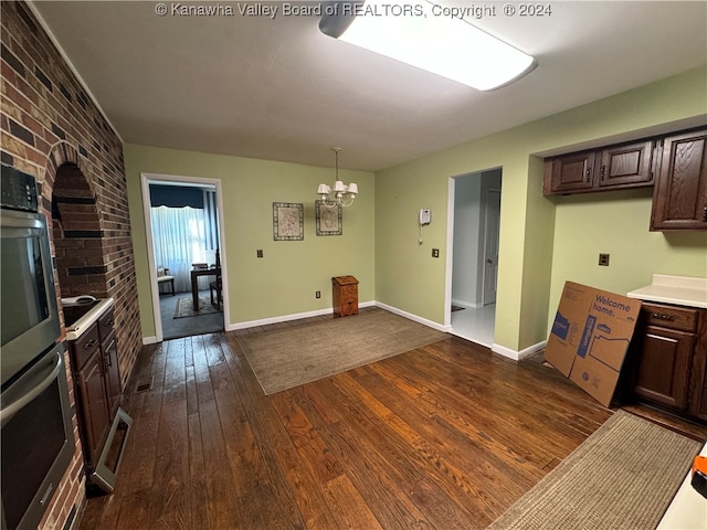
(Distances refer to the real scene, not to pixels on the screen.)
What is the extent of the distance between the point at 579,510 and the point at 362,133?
317cm

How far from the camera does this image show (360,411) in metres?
2.25

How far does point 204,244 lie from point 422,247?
5180mm

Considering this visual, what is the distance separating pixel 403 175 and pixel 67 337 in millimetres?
4025

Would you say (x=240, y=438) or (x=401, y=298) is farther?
(x=401, y=298)

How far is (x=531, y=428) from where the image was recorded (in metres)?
2.01

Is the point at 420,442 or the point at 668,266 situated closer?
the point at 420,442

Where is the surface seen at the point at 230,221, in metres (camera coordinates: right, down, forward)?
(-1.65, -0.59, 3.89)

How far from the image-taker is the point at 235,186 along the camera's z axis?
3.88m

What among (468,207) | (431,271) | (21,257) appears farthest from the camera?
(468,207)

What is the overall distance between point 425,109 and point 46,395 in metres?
2.88

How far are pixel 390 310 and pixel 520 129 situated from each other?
310 cm

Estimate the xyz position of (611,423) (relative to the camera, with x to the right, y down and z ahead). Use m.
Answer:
(1.81, 1.11, 2.04)

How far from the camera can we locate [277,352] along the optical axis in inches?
131

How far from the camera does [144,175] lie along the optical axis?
11.1 feet

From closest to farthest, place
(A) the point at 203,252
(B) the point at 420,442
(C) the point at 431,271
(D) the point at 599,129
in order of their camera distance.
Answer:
(B) the point at 420,442
(D) the point at 599,129
(C) the point at 431,271
(A) the point at 203,252

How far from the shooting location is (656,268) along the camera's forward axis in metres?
2.46

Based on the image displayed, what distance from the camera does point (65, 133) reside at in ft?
5.48

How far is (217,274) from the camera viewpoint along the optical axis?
505 centimetres

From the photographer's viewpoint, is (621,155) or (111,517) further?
(621,155)

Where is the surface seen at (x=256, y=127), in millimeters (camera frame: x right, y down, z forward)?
(-933, -1328, 2797)

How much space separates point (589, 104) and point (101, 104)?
387 centimetres

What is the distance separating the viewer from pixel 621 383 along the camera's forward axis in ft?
7.55
